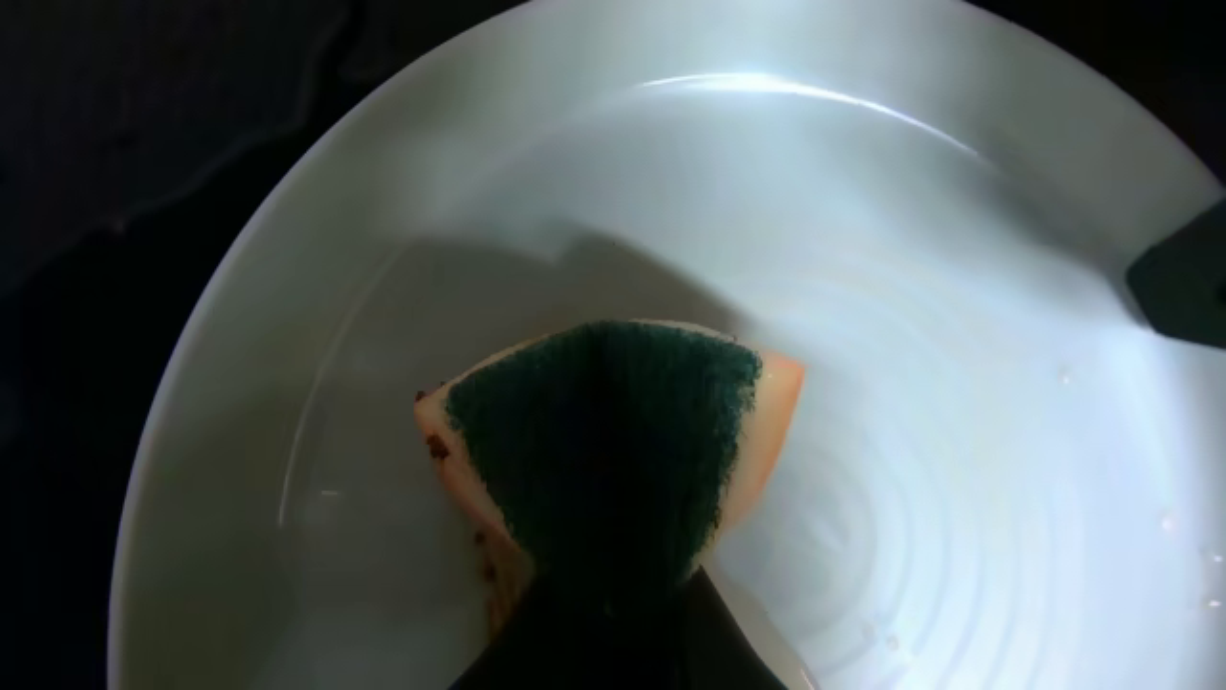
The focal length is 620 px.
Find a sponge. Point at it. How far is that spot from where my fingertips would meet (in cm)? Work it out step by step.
Where the fingertips would meet: at (611, 566), depth ~ 9.5 cm
Sponge: at (606, 432), depth ~ 8.0 cm
Ahead = object depth - fingertip depth = 8.0 - 9.5 = -1.5 cm
Right of the fingertips ~ -0.1 cm
Down from the fingertips ~ -2.3 cm
Straight-line distance = sqrt(ahead**2 + right**2 + down**2) = sqrt((-1.5)**2 + (-0.1)**2 + (-2.3)**2) = 2.7 cm
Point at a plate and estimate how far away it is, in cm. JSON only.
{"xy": [845, 181], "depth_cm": 11.6}
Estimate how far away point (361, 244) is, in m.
0.102
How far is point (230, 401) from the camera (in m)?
0.093
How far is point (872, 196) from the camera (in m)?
0.117
